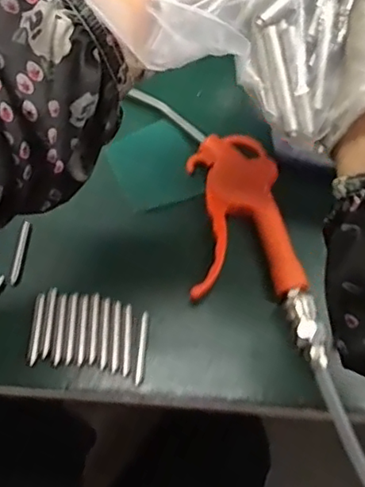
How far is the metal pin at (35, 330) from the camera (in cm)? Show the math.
Edge pixels: (41, 293), (31, 366)
Actual span ~ 5.1 cm
Span in pixels = sqrt((41 - 31)**2 + (366 - 293)**2) = 74 px
Focal length ~ 590 px
Depth = focal length * actual span / span in pixels = 590 * 5.1 / 74 = 40.7 cm
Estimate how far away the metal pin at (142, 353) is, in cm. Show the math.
Edge pixels: (146, 312), (138, 386)
Actual span ~ 5.2 cm
Span in pixels = sqrt((146 - 138)**2 + (386 - 312)**2) = 74 px
Depth = focal length * actual span / span in pixels = 590 * 5.2 / 74 = 41.5 cm
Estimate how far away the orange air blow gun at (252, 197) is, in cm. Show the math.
Edge pixels: (242, 135), (313, 369)
Actual span ~ 18.0 cm
Span in pixels = sqrt((313 - 242)**2 + (369 - 135)**2) = 245 px
Depth = focal length * actual span / span in pixels = 590 * 18.0 / 245 = 43.3 cm
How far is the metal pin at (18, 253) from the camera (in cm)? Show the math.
Edge pixels: (27, 221), (13, 286)
Actual span ~ 5.0 cm
Span in pixels = sqrt((27 - 13)**2 + (286 - 221)**2) = 66 px
Depth = focal length * actual span / span in pixels = 590 * 5.0 / 66 = 44.7 cm
